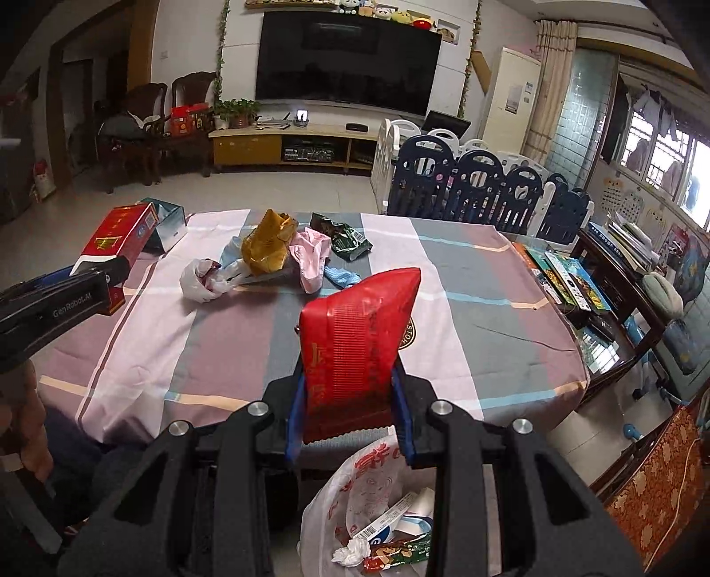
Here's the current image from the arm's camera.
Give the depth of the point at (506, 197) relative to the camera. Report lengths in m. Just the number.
1.57
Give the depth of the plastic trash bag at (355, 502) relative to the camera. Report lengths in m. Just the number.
0.27
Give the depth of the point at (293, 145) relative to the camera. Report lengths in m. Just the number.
2.07
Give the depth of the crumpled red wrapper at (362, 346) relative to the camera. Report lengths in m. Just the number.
0.10
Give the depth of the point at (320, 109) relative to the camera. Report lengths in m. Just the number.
2.18
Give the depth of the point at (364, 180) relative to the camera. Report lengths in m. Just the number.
2.27
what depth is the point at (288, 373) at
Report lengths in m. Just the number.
0.32
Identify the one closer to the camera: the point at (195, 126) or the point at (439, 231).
point at (439, 231)
